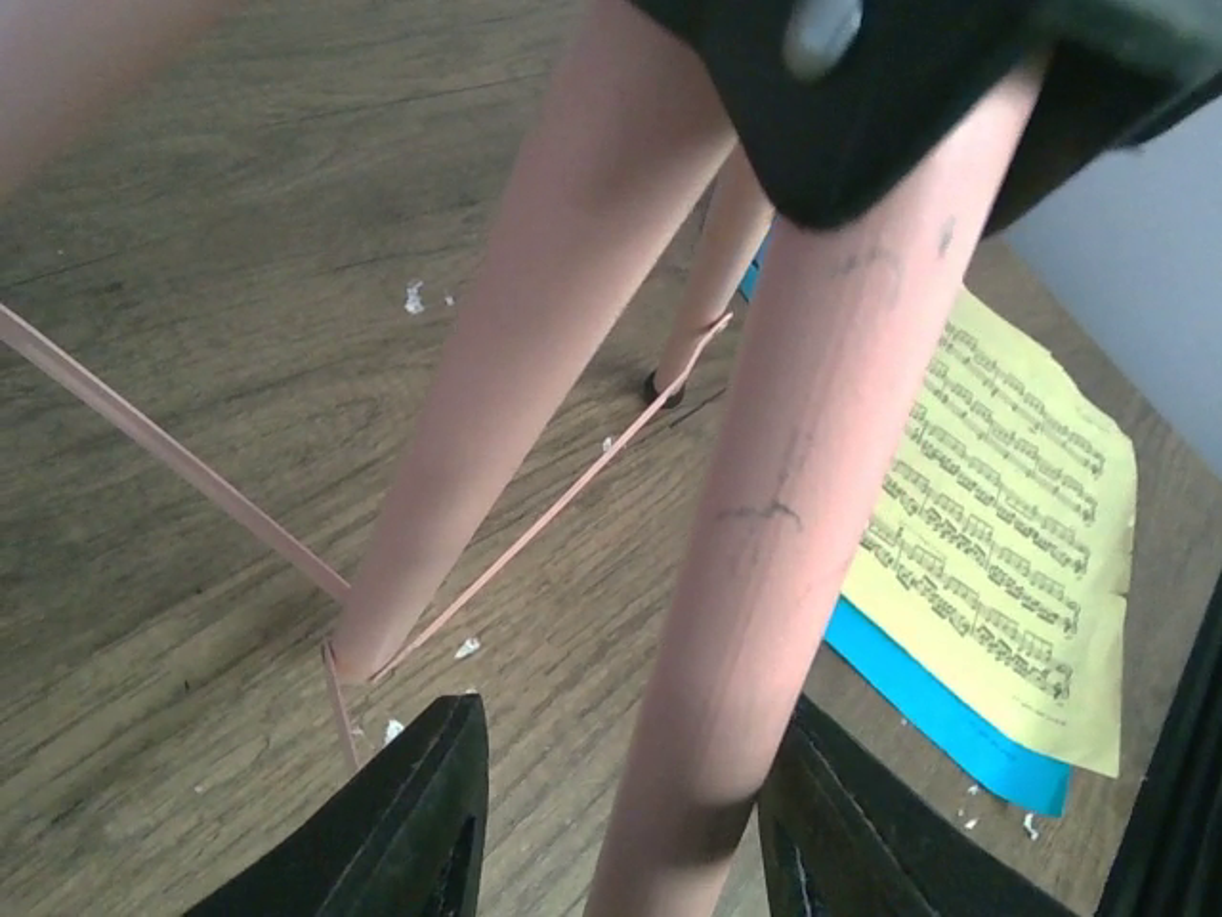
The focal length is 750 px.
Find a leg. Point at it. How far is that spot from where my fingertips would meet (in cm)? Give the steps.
Where the fingertips would meet: at (623, 737), depth ≈ 9.5 cm
Leg: at (850, 306), depth ≈ 5.2 cm
Forward = object depth − fingertip depth = 5.2 − 9.5 = -4.3 cm
Right of the fingertips ≈ 1.6 cm
Down from the fingertips ≈ -4.6 cm
Total distance = √(forward² + right² + down²) = √((-4.3)² + 1.6² + (-4.6)²) = 6.5 cm
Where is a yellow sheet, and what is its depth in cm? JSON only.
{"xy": [990, 568], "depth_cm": 41.8}
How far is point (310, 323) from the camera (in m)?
0.317
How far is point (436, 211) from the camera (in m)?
0.377
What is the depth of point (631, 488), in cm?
34.6
